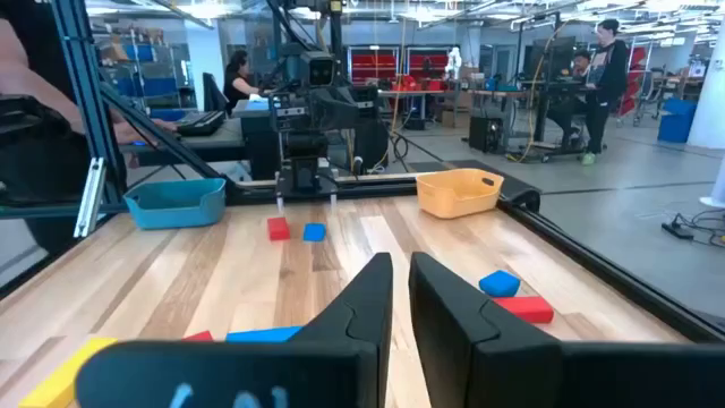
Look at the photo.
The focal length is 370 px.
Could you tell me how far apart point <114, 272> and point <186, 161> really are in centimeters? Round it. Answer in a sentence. That's roughly 26 cm.
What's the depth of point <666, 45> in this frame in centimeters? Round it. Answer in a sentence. I'd estimate 436 cm.
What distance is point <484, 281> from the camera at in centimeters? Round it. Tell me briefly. Estimated at 42 cm.
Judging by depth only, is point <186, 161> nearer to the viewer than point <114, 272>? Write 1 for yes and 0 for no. 0
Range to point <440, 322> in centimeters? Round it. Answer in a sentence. Its depth is about 8 cm.
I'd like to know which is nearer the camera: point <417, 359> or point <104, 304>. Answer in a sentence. Pretty sure it's point <417, 359>.
